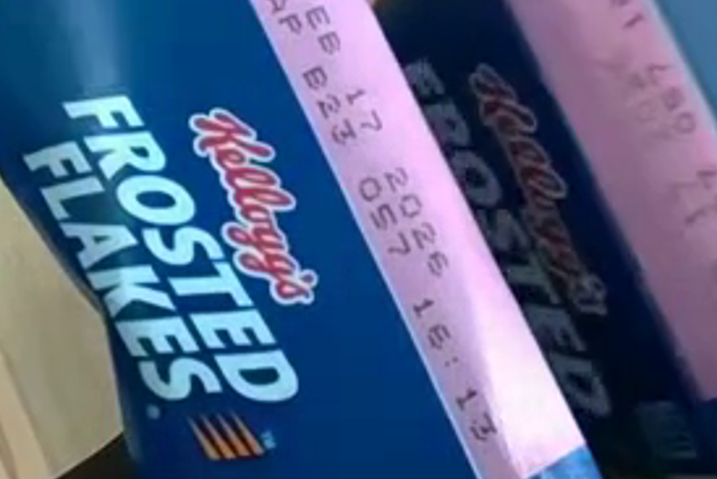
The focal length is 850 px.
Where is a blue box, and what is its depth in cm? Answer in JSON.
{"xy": [357, 448], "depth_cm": 7.4}
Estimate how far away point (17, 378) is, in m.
0.336
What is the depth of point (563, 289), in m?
0.096
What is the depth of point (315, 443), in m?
0.074
